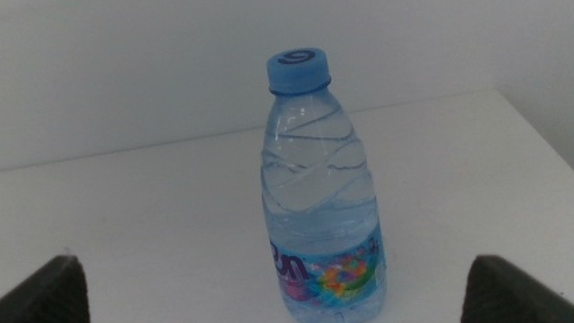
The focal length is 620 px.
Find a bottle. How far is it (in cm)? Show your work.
Pixel: (316, 179)
Endpoints: (263, 200), (371, 180)
Apparent span = √((371 − 263)² + (200 − 180)²) = 110 px
Real span ≈ 6.2 cm
Distance from the camera = focal length × real span / apparent span = 620 × 6.2 / 110 = 34.9 cm
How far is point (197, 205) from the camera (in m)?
0.535
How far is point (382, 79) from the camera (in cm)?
63.8
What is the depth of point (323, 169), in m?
0.327
